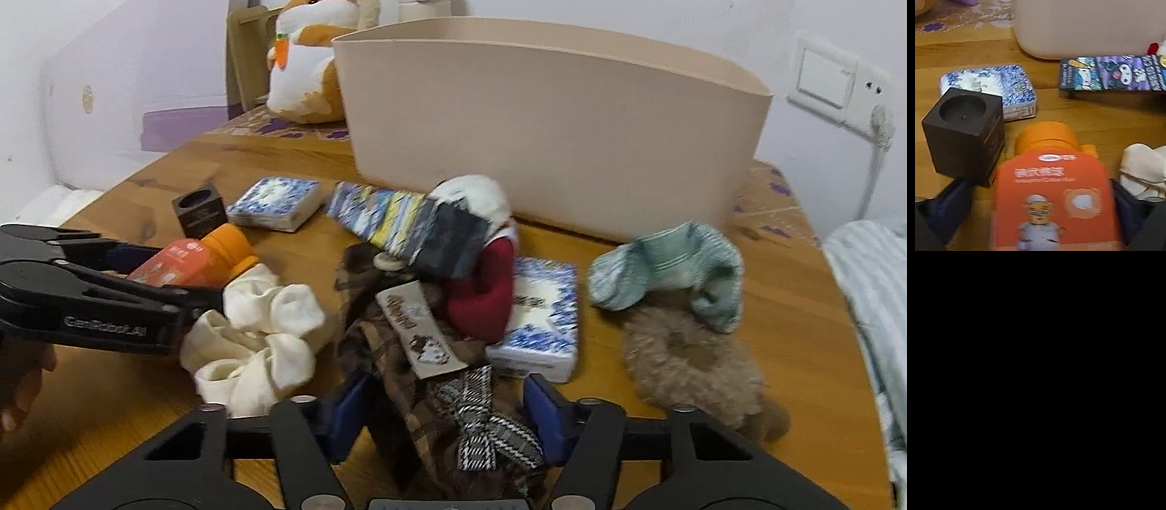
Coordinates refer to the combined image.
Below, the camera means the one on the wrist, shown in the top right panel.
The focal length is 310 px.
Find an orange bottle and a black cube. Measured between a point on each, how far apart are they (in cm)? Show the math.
Orange bottle: pixel (1054, 191), depth ≈ 11.7 cm
Black cube: pixel (964, 140), depth ≈ 14.6 cm
Difference across the image ≈ 4.5 cm
Depth difference = 14.6 − 11.7 = 2.9 cm
Total distance = √(difference across the image² + depth difference²) = √(4.5² + 2.9²) = 5.4 cm
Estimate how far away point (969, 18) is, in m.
0.364
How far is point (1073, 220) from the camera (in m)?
0.108
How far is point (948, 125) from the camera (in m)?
0.146
